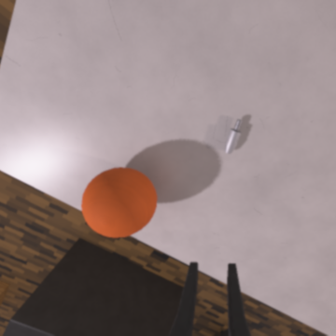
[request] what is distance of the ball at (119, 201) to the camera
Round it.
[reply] 20 cm, roughly.
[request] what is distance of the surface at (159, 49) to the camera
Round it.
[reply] 19 cm, roughly.
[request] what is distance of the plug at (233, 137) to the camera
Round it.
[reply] 20 cm, roughly.
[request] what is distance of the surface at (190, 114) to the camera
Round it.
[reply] 21 cm, roughly.
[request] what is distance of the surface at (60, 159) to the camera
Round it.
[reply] 26 cm, roughly.
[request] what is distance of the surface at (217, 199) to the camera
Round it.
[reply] 24 cm, roughly.
